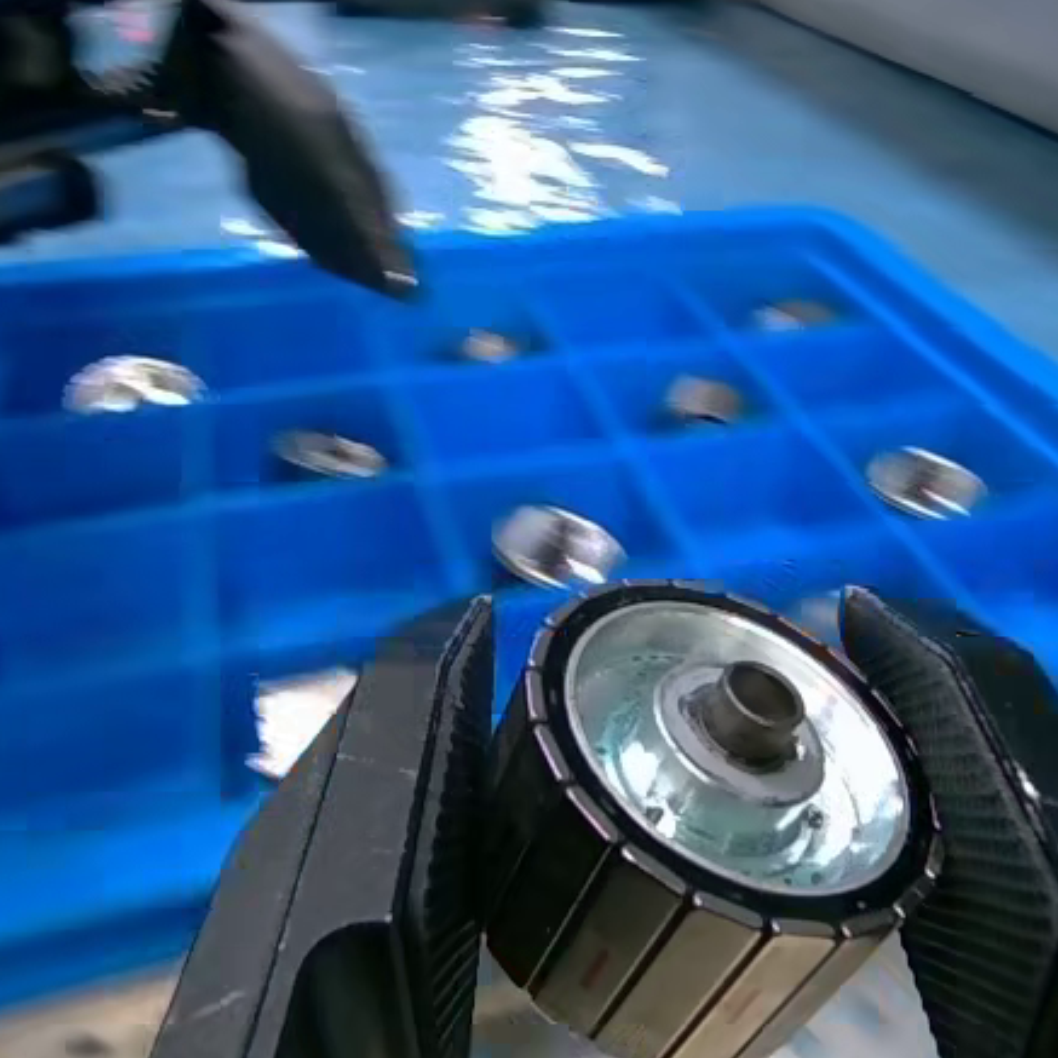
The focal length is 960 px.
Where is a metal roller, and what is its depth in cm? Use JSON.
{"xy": [710, 817], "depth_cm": 7.2}
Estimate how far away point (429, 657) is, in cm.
8.4
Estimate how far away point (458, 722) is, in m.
0.08
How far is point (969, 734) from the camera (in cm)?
7.5
